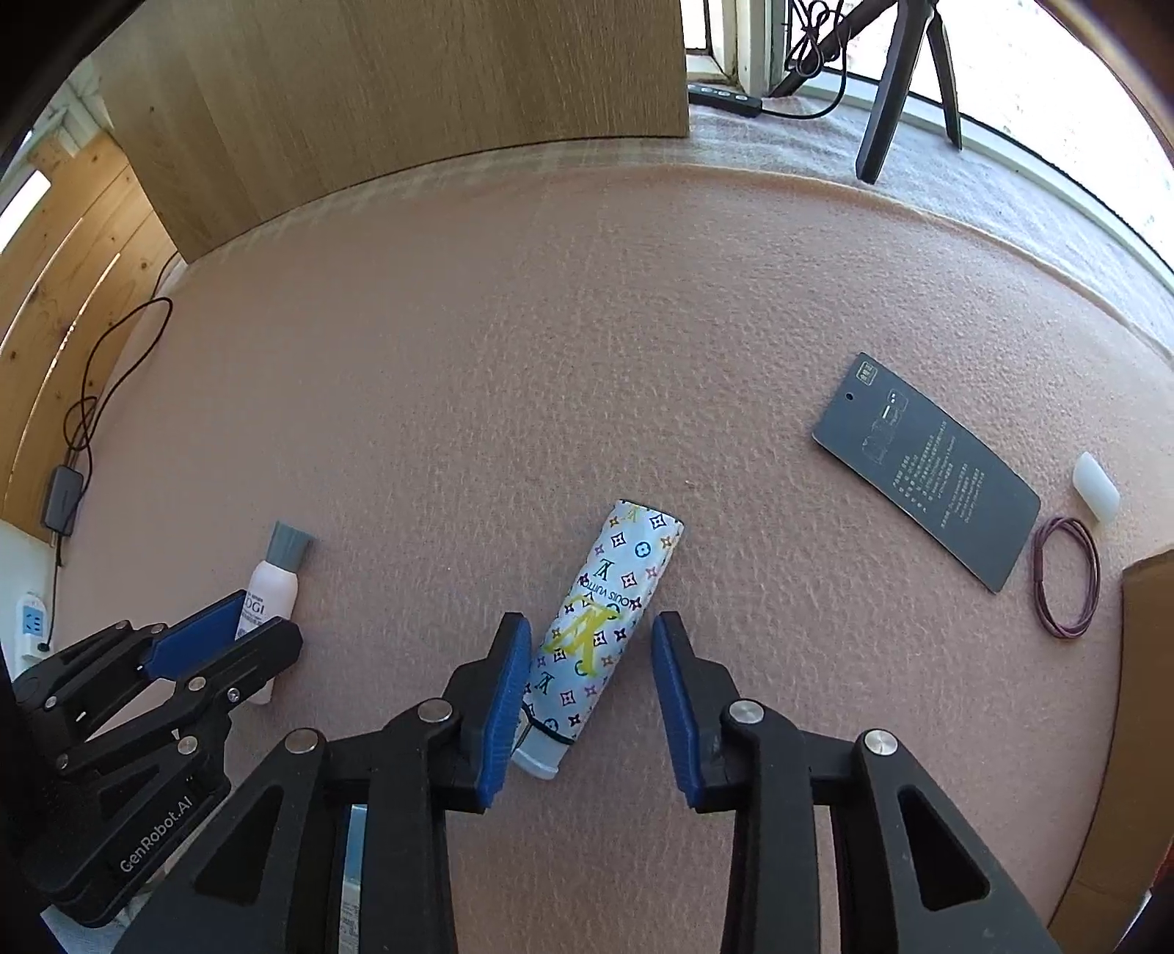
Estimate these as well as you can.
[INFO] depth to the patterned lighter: 112 millimeters
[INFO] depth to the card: 124 millimeters
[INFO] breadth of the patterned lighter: 20 millimeters
